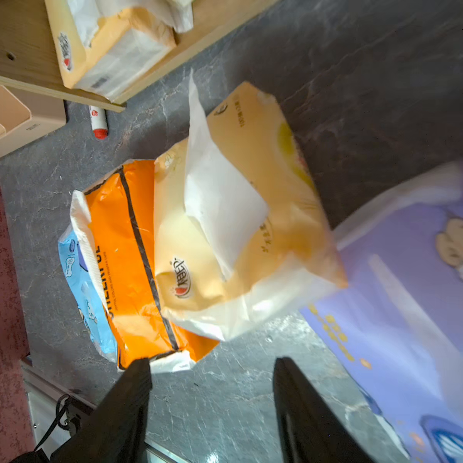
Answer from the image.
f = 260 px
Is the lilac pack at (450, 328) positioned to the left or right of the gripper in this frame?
Right
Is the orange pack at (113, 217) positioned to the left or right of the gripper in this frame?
Left
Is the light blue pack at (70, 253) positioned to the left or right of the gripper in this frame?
Left
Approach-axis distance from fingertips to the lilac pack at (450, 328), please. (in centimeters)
1.4 centimeters
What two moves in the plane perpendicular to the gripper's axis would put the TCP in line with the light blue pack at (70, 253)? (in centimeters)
16.6 centimeters to the left, 7.6 centimeters down
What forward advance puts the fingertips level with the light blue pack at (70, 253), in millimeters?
199 millimeters
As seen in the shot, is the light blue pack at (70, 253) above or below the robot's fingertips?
Above
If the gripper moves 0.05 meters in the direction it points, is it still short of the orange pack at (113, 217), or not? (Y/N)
Y
